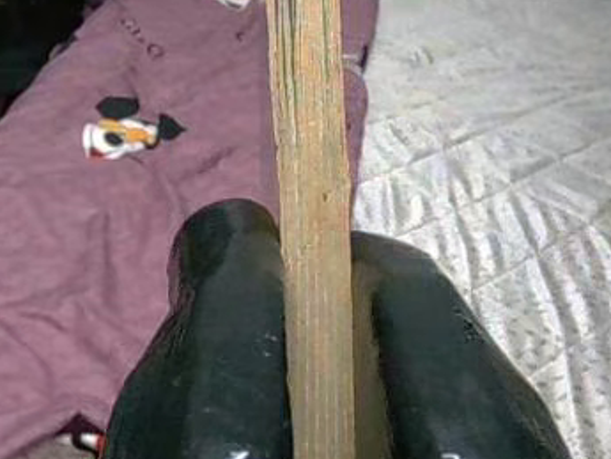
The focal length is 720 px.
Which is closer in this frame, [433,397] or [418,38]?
[433,397]

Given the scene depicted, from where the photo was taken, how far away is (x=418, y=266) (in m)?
0.077

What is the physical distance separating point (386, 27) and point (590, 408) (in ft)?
2.542

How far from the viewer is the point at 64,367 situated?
1.748 ft

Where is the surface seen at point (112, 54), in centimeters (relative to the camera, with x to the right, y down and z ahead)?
(-26.7, -24.1, 96.4)

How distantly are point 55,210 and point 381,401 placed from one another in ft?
2.211

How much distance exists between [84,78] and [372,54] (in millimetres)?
435

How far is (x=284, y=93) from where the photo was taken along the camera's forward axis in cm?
8.0

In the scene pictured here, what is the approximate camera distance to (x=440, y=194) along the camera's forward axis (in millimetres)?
801

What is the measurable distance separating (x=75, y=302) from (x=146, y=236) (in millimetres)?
105

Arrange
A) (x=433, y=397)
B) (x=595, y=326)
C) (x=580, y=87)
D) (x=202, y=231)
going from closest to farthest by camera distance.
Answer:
1. (x=433, y=397)
2. (x=202, y=231)
3. (x=595, y=326)
4. (x=580, y=87)

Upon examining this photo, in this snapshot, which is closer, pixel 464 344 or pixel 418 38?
pixel 464 344

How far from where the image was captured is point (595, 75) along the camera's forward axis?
1.104m

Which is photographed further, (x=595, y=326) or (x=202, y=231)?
(x=595, y=326)

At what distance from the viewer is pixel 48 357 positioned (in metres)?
0.539

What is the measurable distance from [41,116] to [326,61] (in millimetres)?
832

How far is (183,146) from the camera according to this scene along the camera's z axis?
797 mm

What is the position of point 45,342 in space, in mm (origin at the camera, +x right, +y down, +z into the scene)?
(-203, 88, 550)

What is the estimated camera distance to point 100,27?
40.51 inches

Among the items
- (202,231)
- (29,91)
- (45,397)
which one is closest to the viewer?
(202,231)

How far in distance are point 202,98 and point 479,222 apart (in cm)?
36.6

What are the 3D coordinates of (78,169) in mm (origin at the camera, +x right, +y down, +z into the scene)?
(-244, -65, 754)

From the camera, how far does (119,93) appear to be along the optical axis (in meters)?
0.894
